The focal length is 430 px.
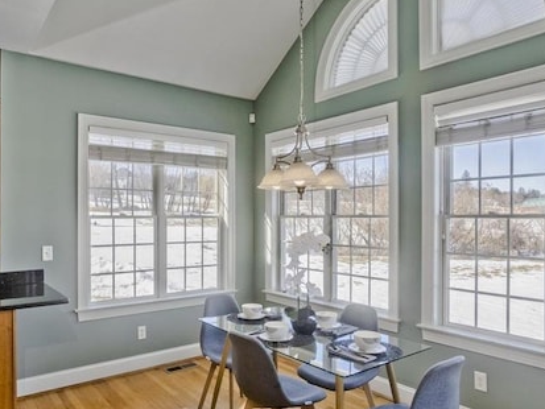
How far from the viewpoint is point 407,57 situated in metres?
3.39

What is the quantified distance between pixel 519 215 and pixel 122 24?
3326 millimetres

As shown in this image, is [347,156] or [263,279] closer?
[347,156]

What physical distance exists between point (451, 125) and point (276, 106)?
2.01 metres

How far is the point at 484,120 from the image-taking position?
2.95 metres

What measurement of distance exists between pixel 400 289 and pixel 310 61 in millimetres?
2326

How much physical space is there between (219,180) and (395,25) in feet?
7.49

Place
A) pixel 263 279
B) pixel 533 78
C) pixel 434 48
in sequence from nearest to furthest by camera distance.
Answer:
pixel 533 78 → pixel 434 48 → pixel 263 279

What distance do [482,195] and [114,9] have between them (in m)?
3.12

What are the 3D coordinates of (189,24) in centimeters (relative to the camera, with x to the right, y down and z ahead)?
(-73, -157, 382)

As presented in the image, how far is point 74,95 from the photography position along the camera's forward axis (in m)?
3.75

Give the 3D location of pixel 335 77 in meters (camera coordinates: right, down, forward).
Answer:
(0.58, -1.18, 4.06)

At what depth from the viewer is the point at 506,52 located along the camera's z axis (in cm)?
283

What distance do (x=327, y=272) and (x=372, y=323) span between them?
1.16 metres

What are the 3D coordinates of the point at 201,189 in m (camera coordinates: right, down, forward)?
(-0.77, -0.16, 4.57)

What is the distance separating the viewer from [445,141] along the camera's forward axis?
314 centimetres

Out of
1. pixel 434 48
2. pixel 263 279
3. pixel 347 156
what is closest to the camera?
pixel 434 48

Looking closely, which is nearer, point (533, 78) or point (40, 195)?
point (533, 78)

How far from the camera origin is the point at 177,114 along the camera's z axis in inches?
172

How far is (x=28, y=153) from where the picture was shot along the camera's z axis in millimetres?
3511

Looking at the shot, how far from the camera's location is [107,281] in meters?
3.92

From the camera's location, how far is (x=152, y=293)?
4191 millimetres

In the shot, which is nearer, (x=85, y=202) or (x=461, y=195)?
(x=461, y=195)
